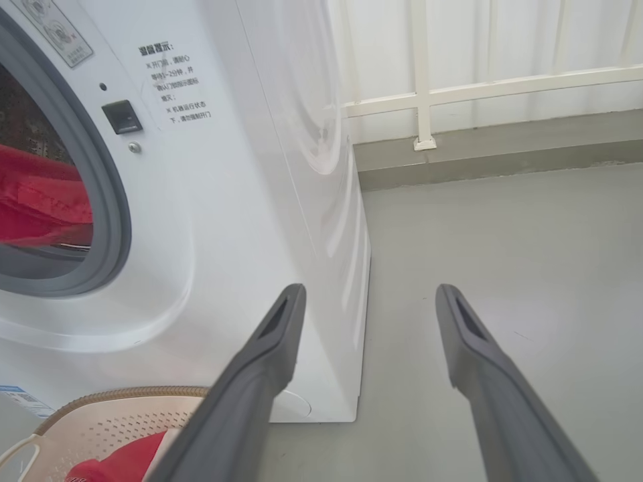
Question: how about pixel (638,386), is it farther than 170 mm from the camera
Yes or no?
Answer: yes

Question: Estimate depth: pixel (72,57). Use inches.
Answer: 9 in

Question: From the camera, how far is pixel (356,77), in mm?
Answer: 1052 mm

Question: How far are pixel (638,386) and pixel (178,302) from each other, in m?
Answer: 0.61 m

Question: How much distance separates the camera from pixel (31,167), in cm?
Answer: 35 cm

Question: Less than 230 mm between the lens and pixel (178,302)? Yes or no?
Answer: no

